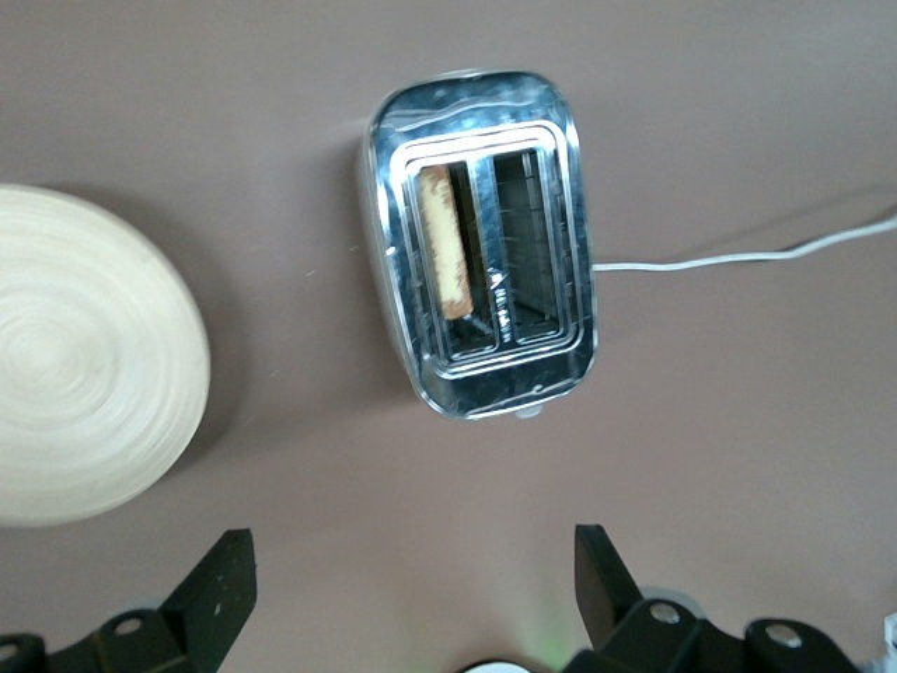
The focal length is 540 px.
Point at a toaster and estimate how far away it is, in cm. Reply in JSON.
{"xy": [471, 175], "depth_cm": 37.7}
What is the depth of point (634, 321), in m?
0.632
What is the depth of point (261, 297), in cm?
53.9
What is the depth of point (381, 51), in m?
0.514
